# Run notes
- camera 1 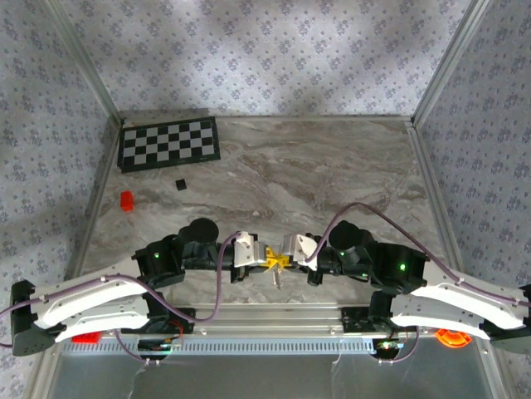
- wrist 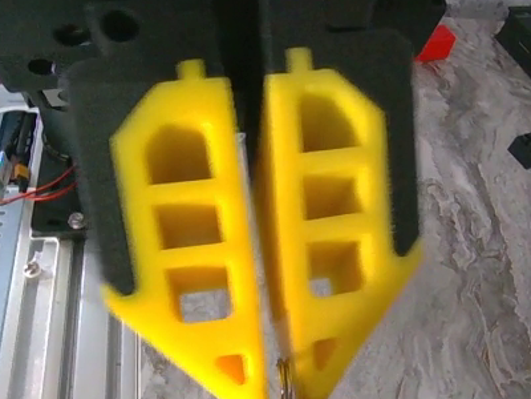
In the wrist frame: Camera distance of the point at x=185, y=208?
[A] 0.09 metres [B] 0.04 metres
A
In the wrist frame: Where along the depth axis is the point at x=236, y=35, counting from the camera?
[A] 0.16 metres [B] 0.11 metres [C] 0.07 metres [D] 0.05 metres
B
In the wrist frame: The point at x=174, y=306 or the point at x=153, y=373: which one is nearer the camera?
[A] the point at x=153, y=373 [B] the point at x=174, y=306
B
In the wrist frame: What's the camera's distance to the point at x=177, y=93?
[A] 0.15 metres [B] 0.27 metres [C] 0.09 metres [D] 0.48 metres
C
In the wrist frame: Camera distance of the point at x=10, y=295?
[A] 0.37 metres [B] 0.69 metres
A
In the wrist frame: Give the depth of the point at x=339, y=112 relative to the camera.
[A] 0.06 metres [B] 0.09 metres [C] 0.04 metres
B
